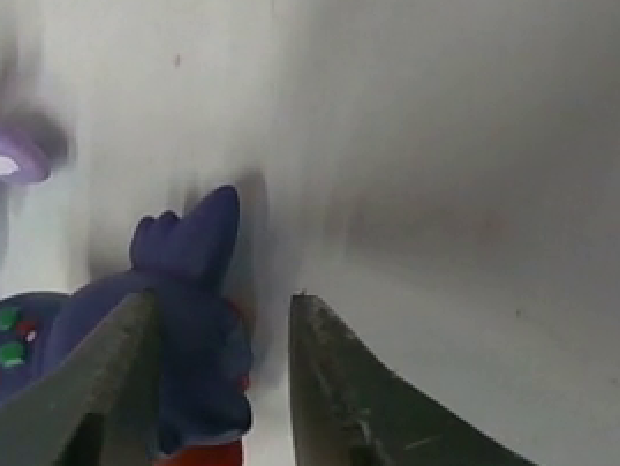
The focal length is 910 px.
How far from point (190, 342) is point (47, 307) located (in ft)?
0.132

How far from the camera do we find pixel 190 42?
0.167m

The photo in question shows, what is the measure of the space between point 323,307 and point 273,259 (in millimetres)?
33

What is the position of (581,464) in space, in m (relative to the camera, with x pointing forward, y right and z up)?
(0.141, 0.041, -0.035)

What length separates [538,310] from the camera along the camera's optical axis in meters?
0.139

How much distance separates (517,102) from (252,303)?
65 millimetres

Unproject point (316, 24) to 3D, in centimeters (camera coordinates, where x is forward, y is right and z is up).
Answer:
(15.0, 0.1, 3.5)

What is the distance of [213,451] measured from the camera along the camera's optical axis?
0.538 ft

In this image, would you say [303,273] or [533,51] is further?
[303,273]

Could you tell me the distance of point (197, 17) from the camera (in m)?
0.164

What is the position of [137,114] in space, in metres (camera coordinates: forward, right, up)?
(0.180, -0.035, 0.024)

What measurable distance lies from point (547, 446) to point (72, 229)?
4.39 inches

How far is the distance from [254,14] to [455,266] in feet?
0.182

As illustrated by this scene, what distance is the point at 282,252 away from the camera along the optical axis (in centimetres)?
16.5

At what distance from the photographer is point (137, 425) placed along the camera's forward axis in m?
0.114

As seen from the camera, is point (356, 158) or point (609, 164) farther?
point (356, 158)

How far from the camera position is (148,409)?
13.0cm

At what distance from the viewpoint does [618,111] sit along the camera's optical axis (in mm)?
125

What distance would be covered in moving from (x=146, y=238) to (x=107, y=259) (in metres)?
0.033

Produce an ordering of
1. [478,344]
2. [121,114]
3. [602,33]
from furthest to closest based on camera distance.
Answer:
[121,114]
[478,344]
[602,33]

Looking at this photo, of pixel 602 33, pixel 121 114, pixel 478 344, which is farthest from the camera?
pixel 121 114

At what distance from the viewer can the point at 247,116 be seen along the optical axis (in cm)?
16.3
